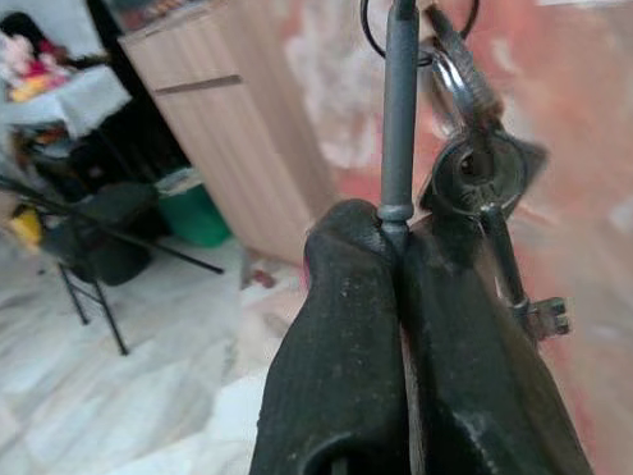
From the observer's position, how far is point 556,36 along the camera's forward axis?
0.544 ft

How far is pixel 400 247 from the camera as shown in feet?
0.279

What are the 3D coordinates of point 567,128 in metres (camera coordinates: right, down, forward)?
(0.092, -0.040, 0.183)

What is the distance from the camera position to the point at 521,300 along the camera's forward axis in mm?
115

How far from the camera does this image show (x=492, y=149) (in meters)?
0.095

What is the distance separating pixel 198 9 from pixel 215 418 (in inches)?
39.19

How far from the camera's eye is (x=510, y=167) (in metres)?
0.096

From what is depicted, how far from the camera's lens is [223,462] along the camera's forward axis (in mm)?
1247

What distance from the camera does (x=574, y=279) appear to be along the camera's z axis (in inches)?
8.66

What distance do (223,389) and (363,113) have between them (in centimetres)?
131.9

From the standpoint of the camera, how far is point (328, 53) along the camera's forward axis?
0.253 metres

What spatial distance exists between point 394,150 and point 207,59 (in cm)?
126.7

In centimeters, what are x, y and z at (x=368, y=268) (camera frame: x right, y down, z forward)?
(0.8, 0.5, 7.7)

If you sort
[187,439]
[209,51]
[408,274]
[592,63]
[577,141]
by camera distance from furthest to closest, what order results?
1. [187,439]
2. [209,51]
3. [577,141]
4. [592,63]
5. [408,274]

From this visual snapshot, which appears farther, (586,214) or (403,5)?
(586,214)

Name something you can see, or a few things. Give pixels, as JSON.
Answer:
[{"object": "folding chair", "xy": [82, 242]}]

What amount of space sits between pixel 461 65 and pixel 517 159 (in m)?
0.021

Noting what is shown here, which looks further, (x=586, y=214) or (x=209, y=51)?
(x=209, y=51)
